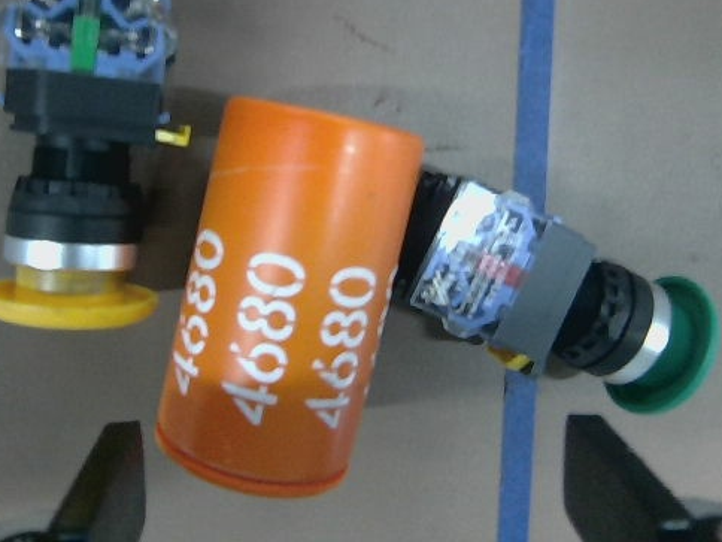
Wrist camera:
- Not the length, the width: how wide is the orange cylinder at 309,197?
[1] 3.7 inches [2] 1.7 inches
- 2
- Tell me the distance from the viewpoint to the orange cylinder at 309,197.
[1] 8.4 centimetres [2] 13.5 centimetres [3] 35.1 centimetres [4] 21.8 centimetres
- 2
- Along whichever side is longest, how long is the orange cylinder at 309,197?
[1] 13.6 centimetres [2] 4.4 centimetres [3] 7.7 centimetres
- 3
